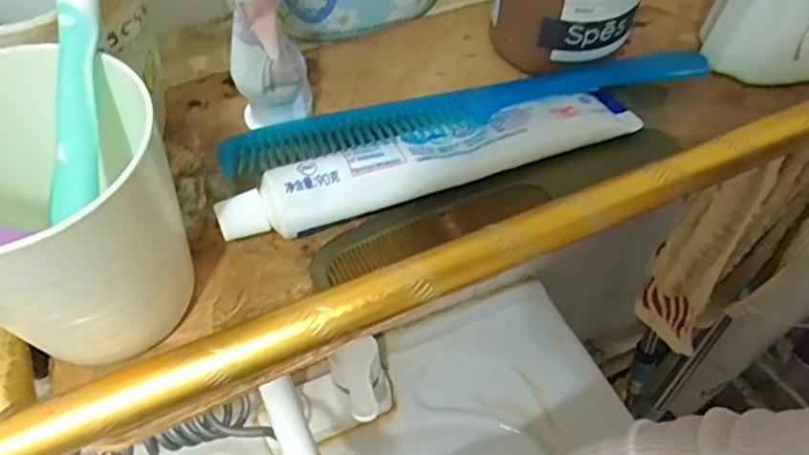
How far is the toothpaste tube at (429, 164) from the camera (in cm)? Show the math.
Opposite edges: (217, 223), (617, 99)
Real span ≈ 16.7 cm
Apparent span = √((617 − 217)² + (223 − 99)²) = 419 px
Focal length ≈ 610 px
Distance from the camera = focal length × real span / apparent span = 610 × 16.7 / 419 = 24.3 cm
